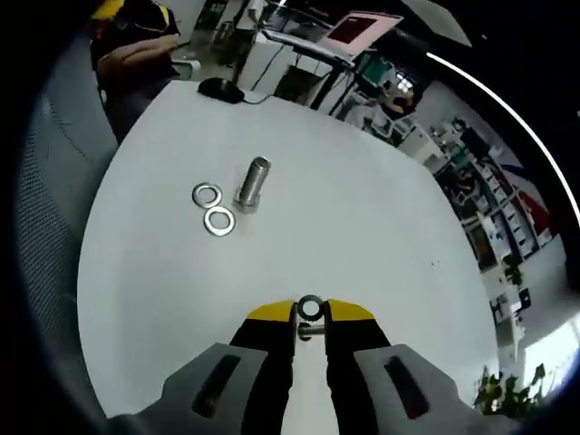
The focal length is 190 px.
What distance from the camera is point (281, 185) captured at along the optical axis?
27.1 centimetres

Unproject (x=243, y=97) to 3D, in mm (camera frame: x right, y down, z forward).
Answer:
(-130, -263, 350)

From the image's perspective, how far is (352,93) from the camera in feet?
5.702

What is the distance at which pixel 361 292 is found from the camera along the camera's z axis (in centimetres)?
23.4

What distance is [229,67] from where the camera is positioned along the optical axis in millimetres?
2302

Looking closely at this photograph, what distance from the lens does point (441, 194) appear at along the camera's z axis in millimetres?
788

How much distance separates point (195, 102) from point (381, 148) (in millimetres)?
585

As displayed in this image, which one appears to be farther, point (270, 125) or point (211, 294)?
point (270, 125)

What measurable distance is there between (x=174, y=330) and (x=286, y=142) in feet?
1.097

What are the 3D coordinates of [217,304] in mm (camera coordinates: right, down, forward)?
(-78, 81, 150)

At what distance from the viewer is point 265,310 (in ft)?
0.301

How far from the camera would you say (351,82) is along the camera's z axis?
1.455m

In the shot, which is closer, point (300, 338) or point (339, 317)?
point (339, 317)

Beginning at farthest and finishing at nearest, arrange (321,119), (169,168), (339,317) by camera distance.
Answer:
(321,119)
(169,168)
(339,317)

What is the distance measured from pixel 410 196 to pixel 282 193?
0.420 meters

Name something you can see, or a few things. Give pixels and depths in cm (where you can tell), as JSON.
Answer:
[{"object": "washer", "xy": [310, 308]}, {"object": "stud", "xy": [253, 184], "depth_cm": 18.9}]

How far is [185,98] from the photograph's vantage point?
28.4 cm

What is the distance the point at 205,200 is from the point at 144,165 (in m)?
0.106
